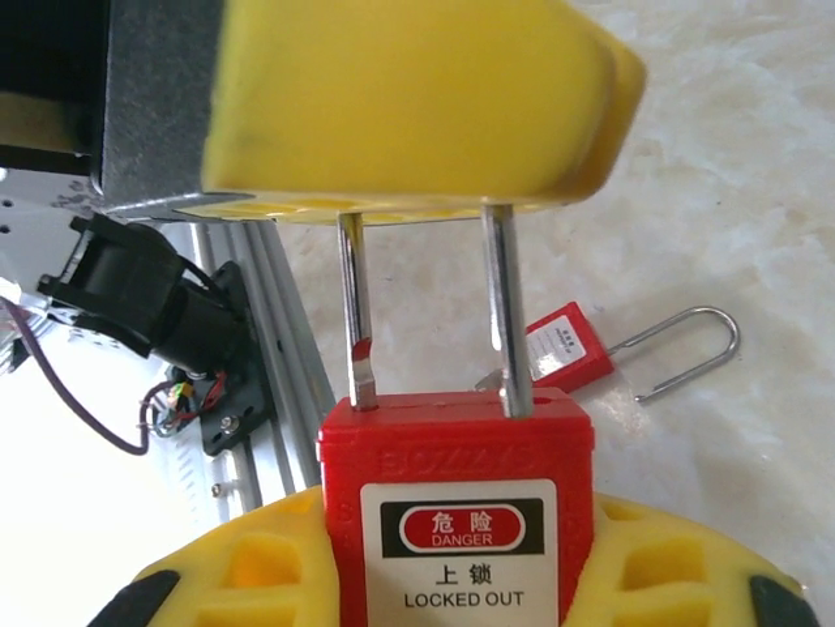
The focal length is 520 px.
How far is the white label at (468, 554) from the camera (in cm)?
7.3
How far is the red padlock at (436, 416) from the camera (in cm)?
7.5
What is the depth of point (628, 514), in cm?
8.1
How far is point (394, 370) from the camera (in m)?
0.345
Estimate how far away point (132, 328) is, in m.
0.354
